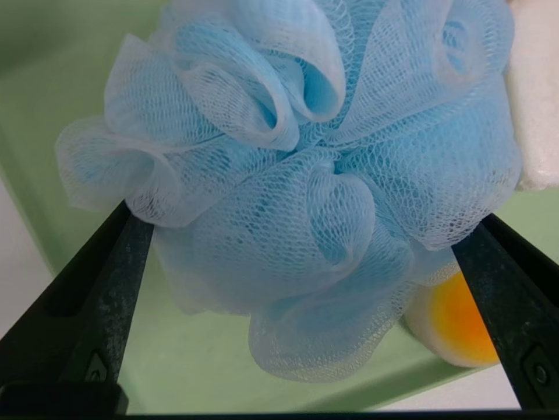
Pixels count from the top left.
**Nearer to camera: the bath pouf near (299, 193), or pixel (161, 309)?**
The bath pouf near (299, 193) is closer.

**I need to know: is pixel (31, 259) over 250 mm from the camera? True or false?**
False

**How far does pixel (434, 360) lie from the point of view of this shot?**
I'd say 206 mm.

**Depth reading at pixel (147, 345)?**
Approximately 200 mm.

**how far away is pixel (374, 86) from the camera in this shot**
I'd estimate 81 mm.

